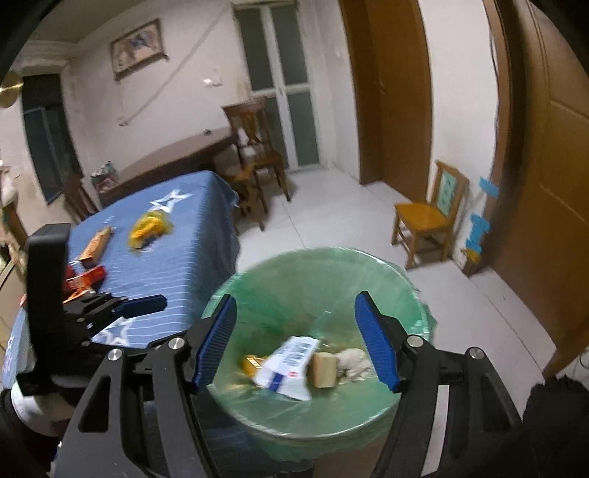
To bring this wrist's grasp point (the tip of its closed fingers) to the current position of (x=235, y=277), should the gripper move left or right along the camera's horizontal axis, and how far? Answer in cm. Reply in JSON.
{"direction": "left", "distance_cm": 7.7}

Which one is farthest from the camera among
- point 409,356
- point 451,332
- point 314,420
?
point 451,332

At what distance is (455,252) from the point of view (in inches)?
40.84

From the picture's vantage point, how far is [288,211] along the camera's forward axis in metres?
1.809

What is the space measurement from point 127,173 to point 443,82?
1.939 metres

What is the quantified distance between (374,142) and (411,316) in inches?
75.68

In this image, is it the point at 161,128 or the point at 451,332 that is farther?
the point at 161,128

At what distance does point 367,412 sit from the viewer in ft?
0.453

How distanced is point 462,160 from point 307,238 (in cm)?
105.4

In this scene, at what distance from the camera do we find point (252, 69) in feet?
5.549

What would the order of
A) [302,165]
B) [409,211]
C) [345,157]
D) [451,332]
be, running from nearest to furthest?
[451,332] → [409,211] → [345,157] → [302,165]

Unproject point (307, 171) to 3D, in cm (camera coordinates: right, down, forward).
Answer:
(11.0, -80.9, 248.4)

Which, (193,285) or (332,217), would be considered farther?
(332,217)

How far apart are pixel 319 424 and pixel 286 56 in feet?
8.363

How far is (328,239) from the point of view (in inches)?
57.02

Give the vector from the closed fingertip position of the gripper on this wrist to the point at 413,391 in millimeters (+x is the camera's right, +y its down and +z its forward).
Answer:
(34, 9, -78)

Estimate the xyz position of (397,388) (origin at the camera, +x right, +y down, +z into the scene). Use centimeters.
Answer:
(3.5, 5.0, 6.1)

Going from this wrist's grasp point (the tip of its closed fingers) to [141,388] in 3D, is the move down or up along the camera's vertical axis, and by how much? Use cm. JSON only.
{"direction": "down", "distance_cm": 2.1}

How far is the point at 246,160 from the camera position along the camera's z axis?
78.09 inches

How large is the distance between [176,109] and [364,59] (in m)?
1.763

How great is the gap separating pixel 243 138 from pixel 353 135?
3.438ft

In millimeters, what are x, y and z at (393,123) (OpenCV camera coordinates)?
(760, -947, 1496)

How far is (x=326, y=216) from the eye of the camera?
1680 mm

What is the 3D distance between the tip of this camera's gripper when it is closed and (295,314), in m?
0.221

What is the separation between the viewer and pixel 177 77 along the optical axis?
1480 mm

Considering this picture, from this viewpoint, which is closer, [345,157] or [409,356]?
[409,356]

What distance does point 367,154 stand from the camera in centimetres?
182.9
